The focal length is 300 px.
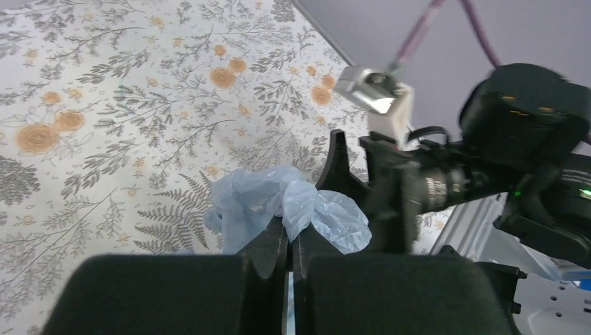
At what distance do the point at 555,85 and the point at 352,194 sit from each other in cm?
18.2

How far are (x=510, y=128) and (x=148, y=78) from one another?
0.452 m

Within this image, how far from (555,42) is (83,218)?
699 mm

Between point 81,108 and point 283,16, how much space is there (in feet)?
1.294

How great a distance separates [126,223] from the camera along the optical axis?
371 millimetres

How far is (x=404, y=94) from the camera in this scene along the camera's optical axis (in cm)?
22.8

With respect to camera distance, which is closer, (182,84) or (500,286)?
(500,286)

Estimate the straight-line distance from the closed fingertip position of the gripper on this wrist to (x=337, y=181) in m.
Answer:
0.163

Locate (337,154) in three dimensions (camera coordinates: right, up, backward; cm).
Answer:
(4.1, 1.6, -29.9)

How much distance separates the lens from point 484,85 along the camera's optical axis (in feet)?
0.691

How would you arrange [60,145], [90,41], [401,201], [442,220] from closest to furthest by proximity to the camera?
[401,201] → [60,145] → [90,41] → [442,220]

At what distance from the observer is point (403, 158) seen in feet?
0.641

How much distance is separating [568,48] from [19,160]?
758mm

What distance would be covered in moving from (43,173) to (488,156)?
0.471 m

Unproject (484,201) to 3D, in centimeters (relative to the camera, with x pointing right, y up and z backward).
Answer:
(40.0, -6.5, -63.6)

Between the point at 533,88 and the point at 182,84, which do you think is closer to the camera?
the point at 533,88

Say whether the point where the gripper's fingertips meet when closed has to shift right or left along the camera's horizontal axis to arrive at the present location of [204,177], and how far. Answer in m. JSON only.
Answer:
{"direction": "left", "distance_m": 0.130}

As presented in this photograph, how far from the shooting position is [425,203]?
0.243 meters

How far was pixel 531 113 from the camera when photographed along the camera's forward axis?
19.7cm

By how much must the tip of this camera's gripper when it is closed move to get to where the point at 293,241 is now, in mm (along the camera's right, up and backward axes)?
(1, -5, 48)

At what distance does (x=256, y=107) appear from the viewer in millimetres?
499

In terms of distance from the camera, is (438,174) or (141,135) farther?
(141,135)

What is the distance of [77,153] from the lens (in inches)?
14.76

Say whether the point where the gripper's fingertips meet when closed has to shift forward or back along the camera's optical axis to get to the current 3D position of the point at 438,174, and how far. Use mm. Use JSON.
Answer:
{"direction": "forward", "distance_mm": 93}

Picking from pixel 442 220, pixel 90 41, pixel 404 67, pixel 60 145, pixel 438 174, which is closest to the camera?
pixel 438 174

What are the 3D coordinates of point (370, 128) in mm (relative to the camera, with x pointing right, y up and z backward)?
(62, 36, -254)

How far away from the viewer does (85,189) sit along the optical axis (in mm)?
366
